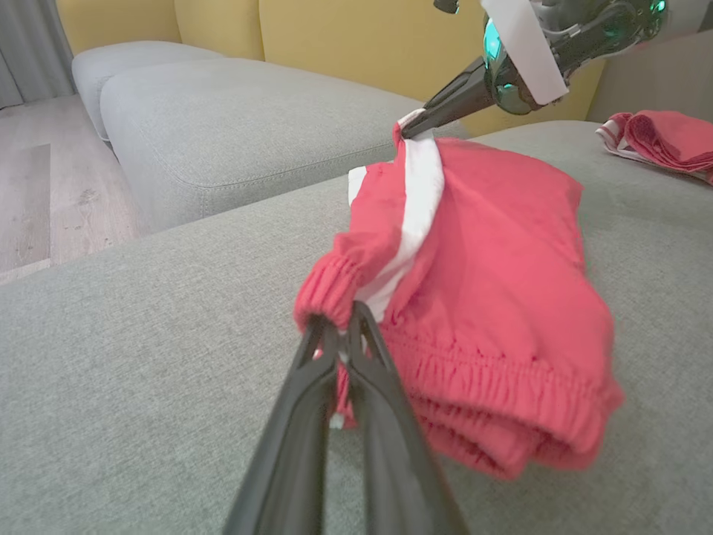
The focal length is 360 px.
Estimate depth: the garment seen at (496, 297). Give it in centimeters. Leave out the unit. -> 15.1
How far are the spot at (210, 72) and the garment seen at (496, 297) from each other? Give it in centimeters. Leave out the unit. -> 103.1
Is the spot at (324, 393) less than 4.7 centimetres out from the lens? (yes/no) -> No.
How far back from the lens is the spot at (114, 307)? Give it in centimeters. Leave out the unit. -> 20.7
What's the difference between how far the spot at (12, 109) is and how far the spot at (196, 388) is from the camera? Give it in centimeters. Leave out the unit. -> 213.4
What's the camera depth reading for the spot at (697, 219)? Give it in centimeters. Leave out the unit. -> 29.3
If I'm looking through this camera, how far away is the spot at (210, 72)? Give it in centimeters. Leave out the unit. -> 93.1
Distance of the spot at (249, 358) from the lens? Give it in centimeters. Leave out the unit. -> 17.2
